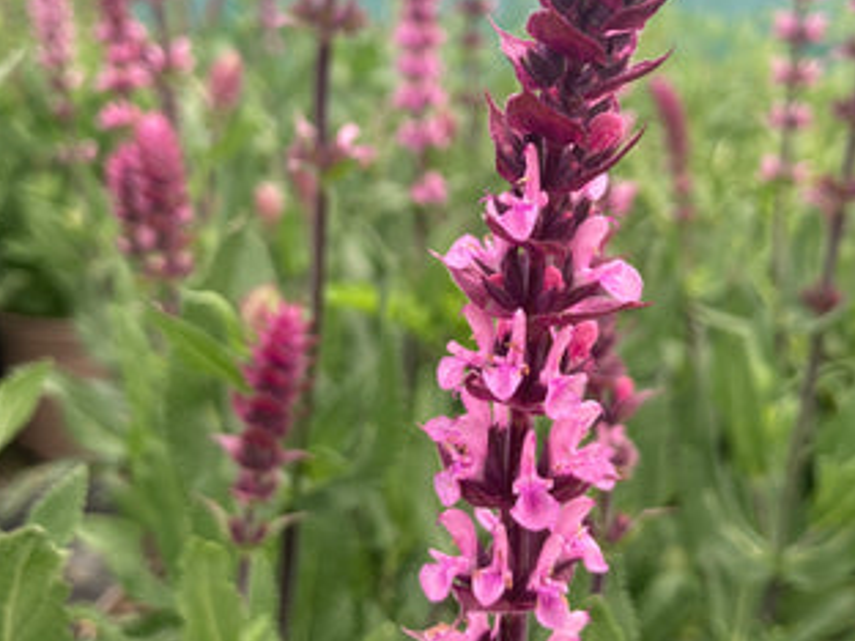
Looking through the camera, the terracotta pot near [58, 352] is about 90.8 cm away.
